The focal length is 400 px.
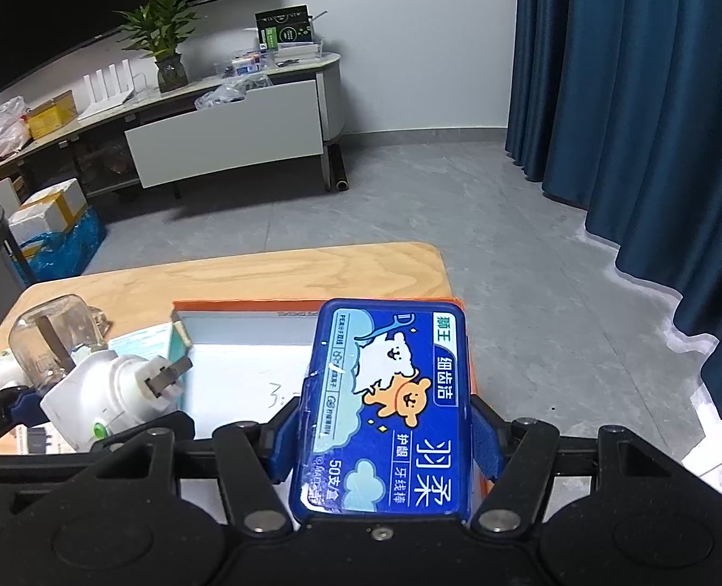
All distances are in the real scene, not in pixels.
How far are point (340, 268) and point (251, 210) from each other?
3.243ft

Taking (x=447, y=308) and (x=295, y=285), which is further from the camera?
(x=295, y=285)

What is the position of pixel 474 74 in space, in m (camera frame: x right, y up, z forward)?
(0.439, 0.874, 1.383)

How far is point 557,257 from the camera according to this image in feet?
3.250

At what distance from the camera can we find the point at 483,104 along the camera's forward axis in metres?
1.475

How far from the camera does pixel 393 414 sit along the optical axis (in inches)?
4.51

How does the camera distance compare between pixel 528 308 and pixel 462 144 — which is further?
pixel 462 144

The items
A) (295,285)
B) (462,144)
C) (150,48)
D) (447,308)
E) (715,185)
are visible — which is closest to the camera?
(447,308)

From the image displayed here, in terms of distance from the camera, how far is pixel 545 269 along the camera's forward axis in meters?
0.961

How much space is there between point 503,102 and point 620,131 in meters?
0.730

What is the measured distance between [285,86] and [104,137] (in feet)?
2.320

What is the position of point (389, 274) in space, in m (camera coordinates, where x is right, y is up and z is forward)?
(0.027, 0.018, 0.381)

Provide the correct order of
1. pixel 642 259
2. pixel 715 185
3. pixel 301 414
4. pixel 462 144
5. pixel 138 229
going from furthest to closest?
pixel 462 144
pixel 138 229
pixel 642 259
pixel 715 185
pixel 301 414

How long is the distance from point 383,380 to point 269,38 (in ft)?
4.781

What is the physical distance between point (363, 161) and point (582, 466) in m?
1.537

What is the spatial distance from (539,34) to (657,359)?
105.8 centimetres

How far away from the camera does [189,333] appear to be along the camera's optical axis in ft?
1.010

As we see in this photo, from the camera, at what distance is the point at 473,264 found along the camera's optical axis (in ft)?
3.272

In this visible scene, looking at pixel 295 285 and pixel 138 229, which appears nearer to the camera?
pixel 295 285

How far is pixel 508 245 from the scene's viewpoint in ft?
3.445

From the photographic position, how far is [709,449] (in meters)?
0.523

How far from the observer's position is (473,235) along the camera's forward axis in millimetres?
1093

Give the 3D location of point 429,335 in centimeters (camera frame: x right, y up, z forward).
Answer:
(2.3, -1.4, 13.2)
